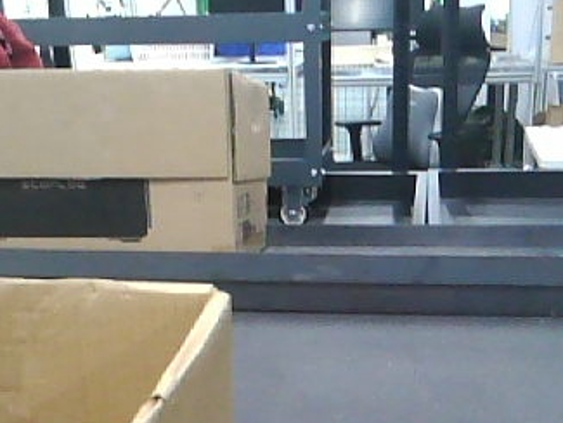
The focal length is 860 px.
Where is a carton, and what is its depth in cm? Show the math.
Position in the image: (148, 160)
Opposite edges: (70, 71), (70, 247)
Size in the image = 247 - 71 = 176 px
Physical size ≈ 22.4 cm
Distance from the camera = focal length × physical size / size in the image = 860 × 22.4 / 176 = 109.5 cm
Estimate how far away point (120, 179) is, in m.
1.102
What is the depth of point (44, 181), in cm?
111.0
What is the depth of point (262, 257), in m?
1.053
